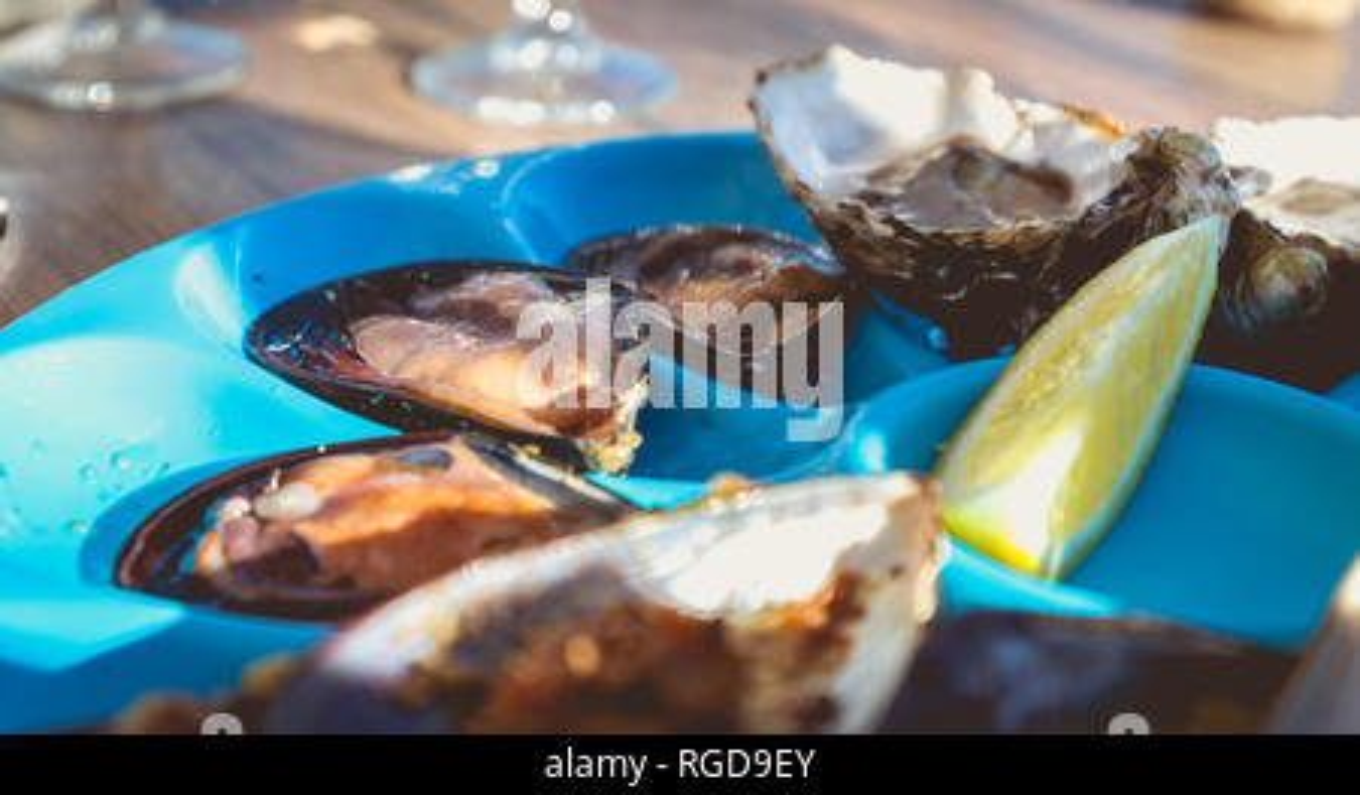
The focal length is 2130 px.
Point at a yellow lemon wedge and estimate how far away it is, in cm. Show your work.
Pixel: (1080, 409)
Opposite edges: (983, 551), (1216, 216)
Size in pixels = √((1216 - 983)² + (551 - 216)²) = 408 px
True size ≈ 5.2 cm
Depth = focal length × true size / size in pixels = 2130 × 5.2 / 408 = 27.1 cm
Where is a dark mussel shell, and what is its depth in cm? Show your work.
Pixel: (321, 603)
Opposite edges: (116, 572), (624, 500)
Size in pixels = √((624 - 116)² + (572 - 500)²) = 513 px
True size ≈ 6.4 cm
Depth = focal length × true size / size in pixels = 2130 × 6.4 / 513 = 26.6 cm
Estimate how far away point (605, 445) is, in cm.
28.8
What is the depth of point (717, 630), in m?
0.225
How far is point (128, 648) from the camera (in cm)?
24.1
